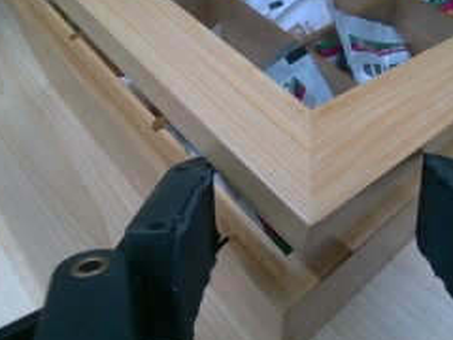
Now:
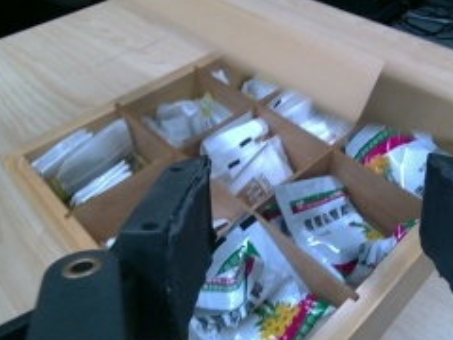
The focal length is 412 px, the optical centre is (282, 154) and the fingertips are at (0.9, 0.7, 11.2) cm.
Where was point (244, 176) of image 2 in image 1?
[287, 19]
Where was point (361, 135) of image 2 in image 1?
out of view
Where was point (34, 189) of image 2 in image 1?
[36, 9]
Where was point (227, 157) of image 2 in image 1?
out of view
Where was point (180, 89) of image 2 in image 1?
out of view
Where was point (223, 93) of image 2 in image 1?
out of view
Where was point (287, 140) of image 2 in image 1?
out of view
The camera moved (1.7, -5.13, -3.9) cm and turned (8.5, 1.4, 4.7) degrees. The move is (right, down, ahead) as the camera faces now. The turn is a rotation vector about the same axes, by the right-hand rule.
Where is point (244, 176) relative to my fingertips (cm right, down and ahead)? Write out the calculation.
Match in image 1: (287, 19)
Lens distortion: small
Without the rotation = (287, 19) rotated by (-8.5, -1.4, -4.7) degrees = (269, 84)
Disparity in y = 84 - 176 = -92 px
Pixels from centre = 84 - 154 = -70 px
Depth = (focal length · move down - pixels from centre · move ahead) / disparity = (412 · (-5.13) - (-70) · (-3.9)) / (-92) = (-2113.56 - 273) / (-92) = -2386.56 / (-92) = 25.9 cm
Right of the camera = (x - centre x) · depth / focal length = (244 - 282) · 25.9 / 412 = -2.4 cm
Down from the camera = (y - centre y) · depth / focal length = (176 - 154) · 25.9 / 412 = 1.4 cm
Offset = (right, down, depth) - fingertips = (-2.4, 1.4, 25.9) - (0.9, 0.7, 11.2) = (-3.3, 0.7, 14.7) cm
Is that point where the fingertips would close? no
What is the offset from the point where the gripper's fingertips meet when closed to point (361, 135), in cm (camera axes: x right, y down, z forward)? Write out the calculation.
Match in image 1: out of view, so can't triangulate
Depth ≈ 26.6 cm
Right of the camera = (x - centre x) · depth / focal length = (361 - 282) · 26.6 / 412 = 5.1 cm
Down from the camera = (y - centre y) · depth / focal length = (135 - 154) · 26.6 / 412 = -1.2 cm
Offset = (right, down, depth) - fingertips = (5.1, -1.2, 26.6) - (0.9, 0.7, 11.2) = (4.2, -1.9, 15.4) cm
Is that point where the fingertips would close? no
